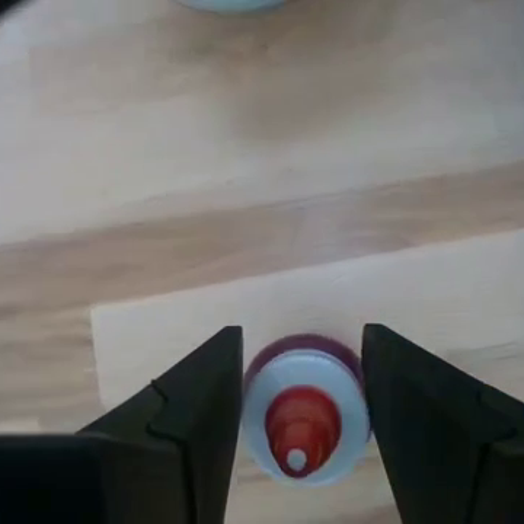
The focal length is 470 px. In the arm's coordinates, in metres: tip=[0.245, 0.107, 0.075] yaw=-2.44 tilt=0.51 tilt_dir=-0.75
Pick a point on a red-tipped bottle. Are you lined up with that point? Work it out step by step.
Red-tipped bottle: pixel (302, 427)
Spot straight below the gripper: (307, 348)
Gap right in the picture ~ -0.002 m
Gap up in the picture ~ -0.017 m
Picture right, in the arm's axes = (cos(yaw), sin(yaw)) = (cos(-2.44), sin(-2.44)) = (-0.764, -0.645)
Picture up, in the arm's axes = (-sin(yaw), cos(yaw)) = (0.645, -0.764)
Move = gap right * picture right + gap up * picture up = -0.002 * (-0.764, -0.645) + (-0.017) * (0.645, -0.764) = (-0.009, 0.014) m
New position = tip + move = (0.245, 0.107) + (-0.009, 0.014) = (0.236, 0.121) m
Length of the move = sqrt((-0.009)**2 + 0.014**2) = 0.017 m
Lined up (within 0.02 m)? 0.017 < 0.02, so yes
